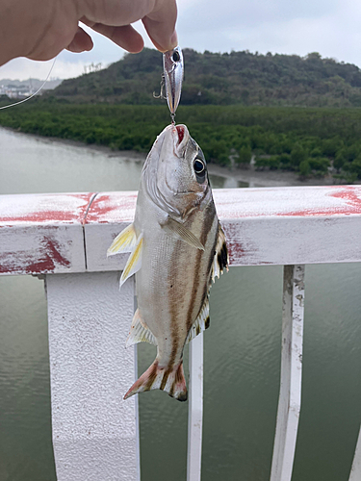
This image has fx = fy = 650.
How much length does the caught fish have, in centimetres? No need to be exact.
About 19 centimeters.

What is the maximum extent of the fishing lure, in centimetres? No need to be exact.
About 6 centimeters.

